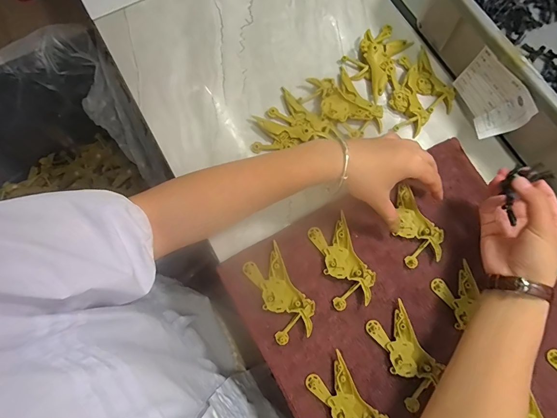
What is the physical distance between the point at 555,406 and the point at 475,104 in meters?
0.353

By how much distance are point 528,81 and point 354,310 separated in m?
0.307

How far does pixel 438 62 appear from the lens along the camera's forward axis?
467 mm

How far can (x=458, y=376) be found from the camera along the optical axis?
30.0 cm

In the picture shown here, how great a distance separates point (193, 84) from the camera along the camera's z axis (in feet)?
1.492

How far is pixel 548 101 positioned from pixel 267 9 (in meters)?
0.374

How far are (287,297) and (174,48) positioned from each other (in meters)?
0.366

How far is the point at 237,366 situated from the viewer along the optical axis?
0.487 m

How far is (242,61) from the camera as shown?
46.7cm

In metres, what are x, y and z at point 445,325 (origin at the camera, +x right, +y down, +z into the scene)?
(0.187, 0.130, 0.374)

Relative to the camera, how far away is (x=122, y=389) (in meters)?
0.218

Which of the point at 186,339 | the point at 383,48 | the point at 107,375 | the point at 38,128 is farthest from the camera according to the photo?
the point at 38,128

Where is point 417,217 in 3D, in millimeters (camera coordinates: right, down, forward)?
(164, 11, 397)

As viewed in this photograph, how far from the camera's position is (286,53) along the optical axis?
47.2 centimetres

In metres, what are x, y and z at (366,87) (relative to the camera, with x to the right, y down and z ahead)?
(0.120, -0.165, 0.456)

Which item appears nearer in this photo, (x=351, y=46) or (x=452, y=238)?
(x=452, y=238)

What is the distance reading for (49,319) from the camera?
20.3 cm

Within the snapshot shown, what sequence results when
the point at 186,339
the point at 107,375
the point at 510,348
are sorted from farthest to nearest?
the point at 186,339 > the point at 510,348 > the point at 107,375

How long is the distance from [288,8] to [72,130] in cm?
56.3

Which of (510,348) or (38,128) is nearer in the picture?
(510,348)

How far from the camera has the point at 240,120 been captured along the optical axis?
0.446m

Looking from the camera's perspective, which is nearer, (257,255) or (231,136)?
(257,255)

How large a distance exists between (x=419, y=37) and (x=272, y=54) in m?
0.212
